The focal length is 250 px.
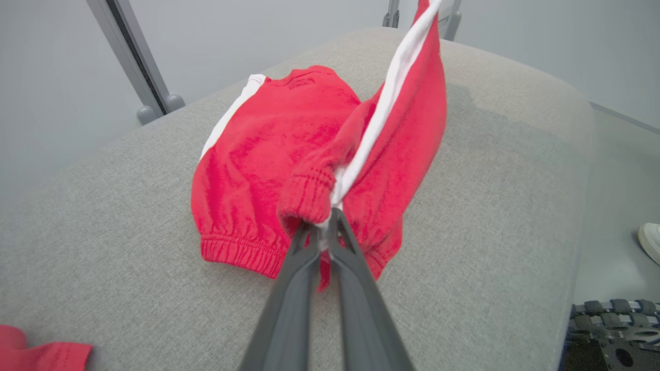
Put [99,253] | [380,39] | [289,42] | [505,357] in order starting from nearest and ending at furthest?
[505,357], [99,253], [380,39], [289,42]

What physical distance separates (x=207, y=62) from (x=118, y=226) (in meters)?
0.56

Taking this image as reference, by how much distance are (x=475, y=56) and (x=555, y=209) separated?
33.9 cm

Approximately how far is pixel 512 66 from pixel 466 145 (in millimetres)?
281

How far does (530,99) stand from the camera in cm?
36.3

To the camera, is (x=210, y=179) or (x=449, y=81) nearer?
(x=210, y=179)

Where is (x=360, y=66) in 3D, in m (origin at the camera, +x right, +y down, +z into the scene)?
(0.049, -0.210, 0.413)

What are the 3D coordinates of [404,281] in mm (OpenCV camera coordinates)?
(55, 64, 187)

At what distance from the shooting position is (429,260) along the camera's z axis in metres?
0.20

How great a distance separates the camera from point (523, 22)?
85.2cm

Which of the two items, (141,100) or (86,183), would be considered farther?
(141,100)

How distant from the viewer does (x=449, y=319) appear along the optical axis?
0.17m

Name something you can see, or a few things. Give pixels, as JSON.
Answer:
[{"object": "shoe", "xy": [651, 239]}, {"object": "dark basket", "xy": [613, 335]}]

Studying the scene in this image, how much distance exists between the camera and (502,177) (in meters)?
0.26

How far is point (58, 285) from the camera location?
6.85 inches

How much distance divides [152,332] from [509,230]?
28.7 cm

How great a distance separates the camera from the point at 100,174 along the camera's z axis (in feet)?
0.85

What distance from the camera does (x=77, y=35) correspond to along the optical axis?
0.42m
